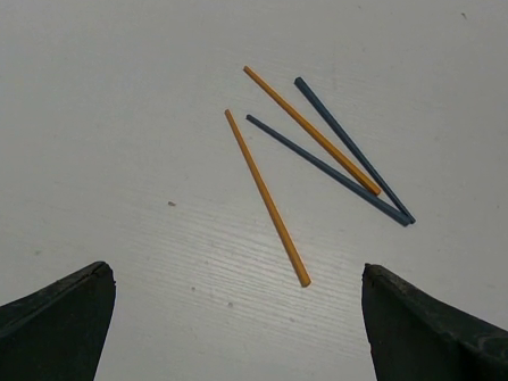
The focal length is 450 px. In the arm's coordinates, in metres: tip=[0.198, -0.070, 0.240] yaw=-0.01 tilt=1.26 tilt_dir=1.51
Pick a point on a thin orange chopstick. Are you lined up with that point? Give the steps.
Thin orange chopstick: at (304, 279)
Going straight down, the gripper lands at: (208, 346)
Offset right in the picture ≈ 0.080 m
Offset up in the picture ≈ 0.057 m
Picture right, in the arm's axes = (cos(yaw), sin(yaw)) = (cos(-0.01), sin(-0.01)) = (1.000, -0.010)
Picture up, in the arm's axes = (-sin(yaw), cos(yaw)) = (0.010, 1.000)
Move = offset right * picture right + offset up * picture up = 0.080 * (1.000, -0.010) + 0.057 * (0.010, 1.000) = (0.081, 0.056) m
New position = tip + move = (0.198, -0.070) + (0.081, 0.056) = (0.279, -0.014) m
Length of the move = sqrt(0.081^2 + 0.056^2) = 0.098 m
Lined up (within 0.02 m)? 0.098 >= 0.02, so no
